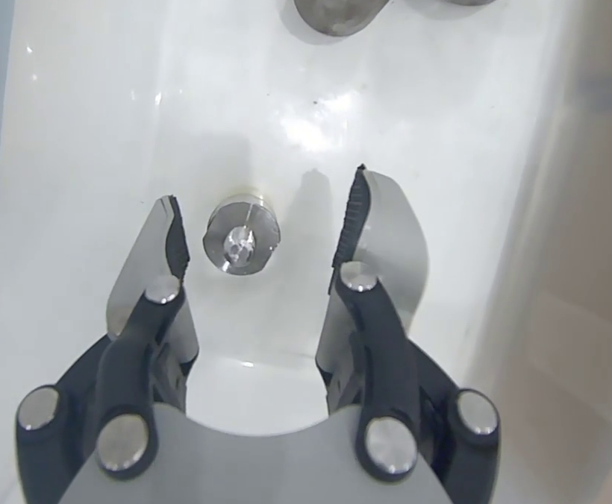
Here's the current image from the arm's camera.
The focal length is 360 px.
From this vantage point, how far off is pixel (119, 183) (centimetres)?
I'd estimate 14.7cm.
I'd like the distance from the camera to pixel (72, 260). Measure in centimetres.
Maybe 15.5cm.
Depth of pixel (253, 318) minus depth of pixel (254, 48) (centimetres)?
Looks like 3.4cm.
